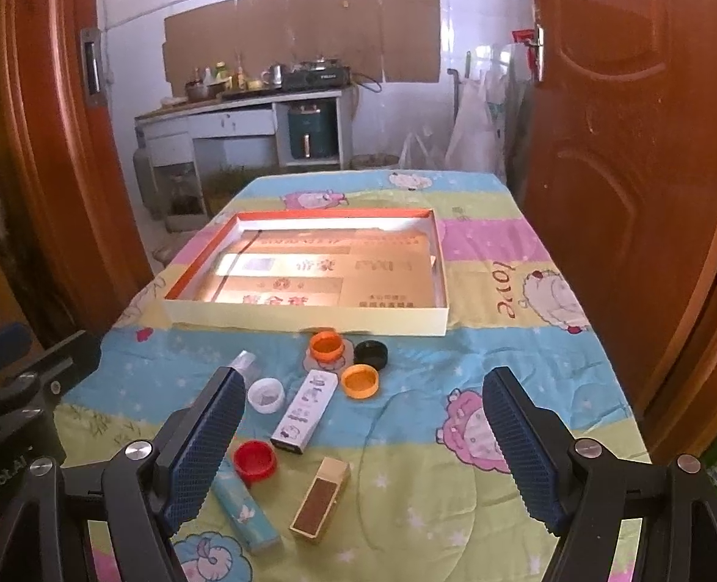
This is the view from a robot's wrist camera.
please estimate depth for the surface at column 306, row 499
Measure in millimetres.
211
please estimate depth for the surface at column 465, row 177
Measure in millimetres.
740
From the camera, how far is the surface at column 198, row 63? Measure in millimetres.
1975
